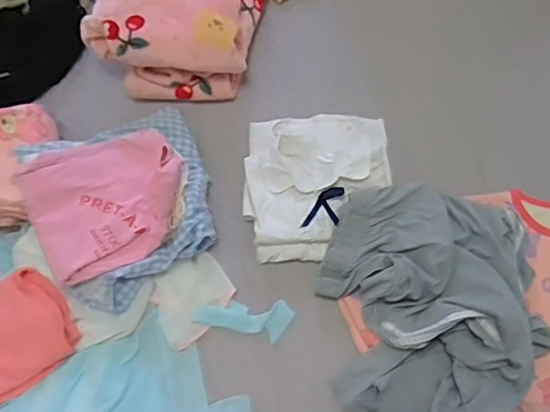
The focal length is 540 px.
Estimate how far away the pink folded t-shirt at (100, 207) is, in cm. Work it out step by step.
Edges: (27, 217), (184, 164)
Real span ≈ 26.0 cm
Apparent span = √((184 - 27)² + (217 - 164)²) = 166 px
Distance from the camera = focal length · real span / apparent span = 540 · 26.0 / 166 = 84.6 cm
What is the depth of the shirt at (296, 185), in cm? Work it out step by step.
Edges: (244, 182), (391, 182)
Real span ≈ 24.9 cm
Apparent span = 391 - 244 = 147 px
Distance from the camera = focal length · real span / apparent span = 540 · 24.9 / 147 = 91.5 cm
